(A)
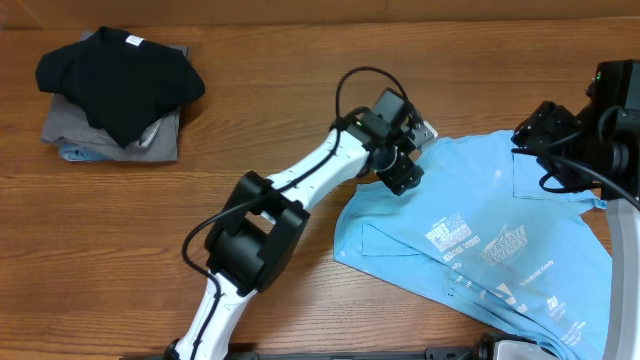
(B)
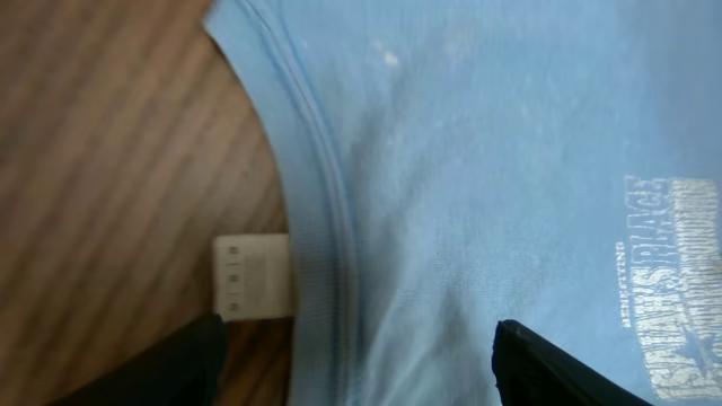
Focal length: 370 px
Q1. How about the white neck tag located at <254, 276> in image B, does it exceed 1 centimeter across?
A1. yes

